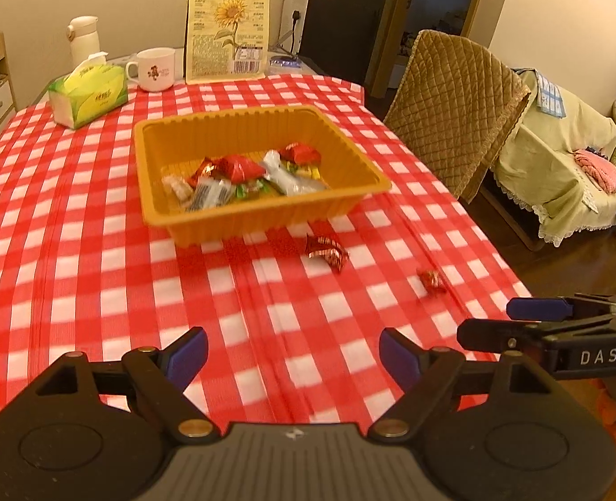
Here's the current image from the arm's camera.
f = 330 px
What depth does the camera see the spot at column 409, row 271 at? approx. 38.2 cm
Quick one: how much further out is the spot at column 187, row 109 than the spot at column 19, row 348? approx. 33.6 cm
Which one's nearer, the spot at column 165, row 75 or the spot at column 401, row 187? the spot at column 401, row 187
Is the spot at column 569, row 187 set back farther from the camera than the spot at column 394, row 419? yes
